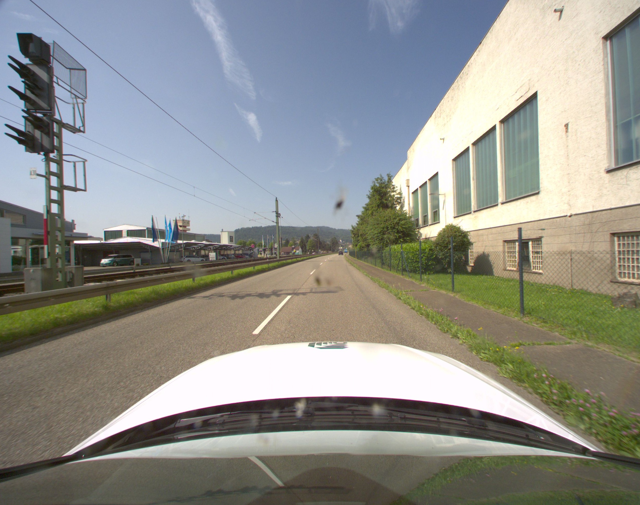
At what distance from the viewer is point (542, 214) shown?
30.5ft

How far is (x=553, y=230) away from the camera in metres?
8.83

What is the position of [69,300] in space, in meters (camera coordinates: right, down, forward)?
(-5.65, 1.09, 5.29)

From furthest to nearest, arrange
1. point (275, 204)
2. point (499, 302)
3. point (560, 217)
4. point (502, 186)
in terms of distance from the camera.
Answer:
point (275, 204) > point (502, 186) > point (560, 217) > point (499, 302)

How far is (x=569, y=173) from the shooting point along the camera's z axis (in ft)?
26.7

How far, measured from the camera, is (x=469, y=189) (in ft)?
48.3

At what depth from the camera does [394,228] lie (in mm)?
19544

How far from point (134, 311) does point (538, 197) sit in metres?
14.3

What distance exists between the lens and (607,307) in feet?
16.8

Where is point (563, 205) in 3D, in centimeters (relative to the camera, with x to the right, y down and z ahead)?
(840, -159, 841)

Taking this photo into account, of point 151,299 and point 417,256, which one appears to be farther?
point 417,256

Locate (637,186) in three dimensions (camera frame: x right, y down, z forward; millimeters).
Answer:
(8266, -1675, 6315)

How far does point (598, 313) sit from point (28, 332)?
1086 cm

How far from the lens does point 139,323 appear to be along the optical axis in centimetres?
526

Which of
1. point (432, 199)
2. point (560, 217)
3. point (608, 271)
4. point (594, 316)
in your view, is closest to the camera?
point (594, 316)

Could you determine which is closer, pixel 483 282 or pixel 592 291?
pixel 592 291

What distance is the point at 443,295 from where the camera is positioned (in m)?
7.36

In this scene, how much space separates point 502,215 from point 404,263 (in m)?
5.34

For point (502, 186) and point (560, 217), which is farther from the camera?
point (502, 186)

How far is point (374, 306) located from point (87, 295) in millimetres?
7102

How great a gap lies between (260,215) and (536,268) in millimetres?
33176

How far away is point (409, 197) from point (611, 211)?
785 inches

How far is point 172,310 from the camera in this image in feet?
20.9
